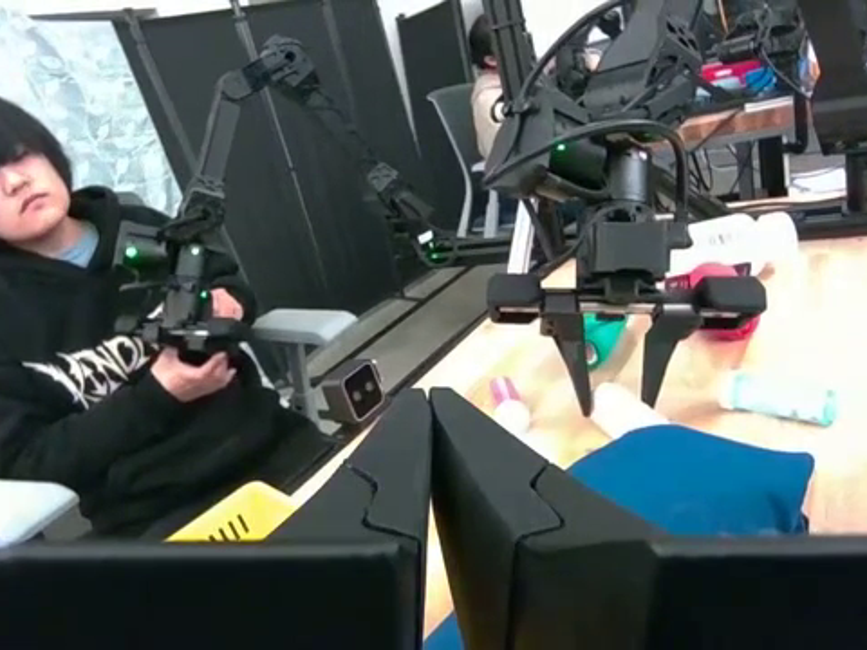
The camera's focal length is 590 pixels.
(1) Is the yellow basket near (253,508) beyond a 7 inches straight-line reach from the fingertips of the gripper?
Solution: yes
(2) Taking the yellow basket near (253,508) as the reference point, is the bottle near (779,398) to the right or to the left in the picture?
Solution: right
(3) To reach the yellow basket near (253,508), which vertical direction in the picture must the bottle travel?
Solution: down
